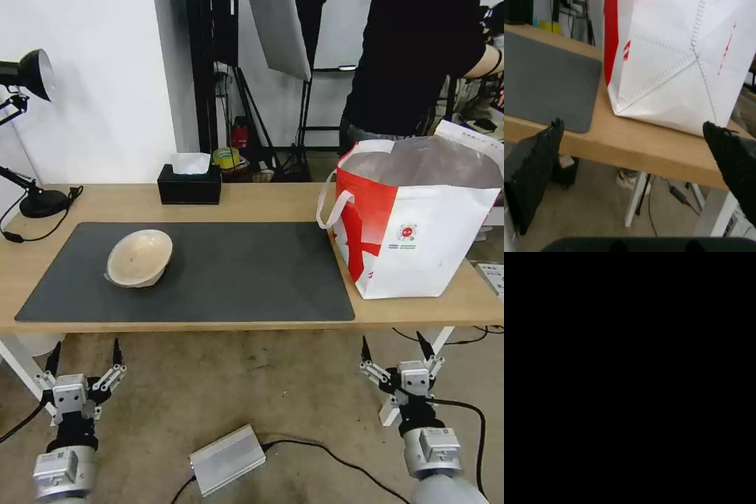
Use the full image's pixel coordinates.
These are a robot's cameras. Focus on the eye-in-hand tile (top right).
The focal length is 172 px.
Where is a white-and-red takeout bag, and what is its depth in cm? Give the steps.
Pixel: (676, 63)
Endpoints: (604, 68), (749, 68)
Size in pixels = 749 - 604 = 145 px
Real size: about 22.6 cm
Depth = focal length * real size / size in pixels = 172 * 22.6 / 145 = 26.8 cm
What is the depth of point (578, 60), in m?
0.479
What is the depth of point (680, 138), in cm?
26.3
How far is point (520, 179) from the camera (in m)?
0.077
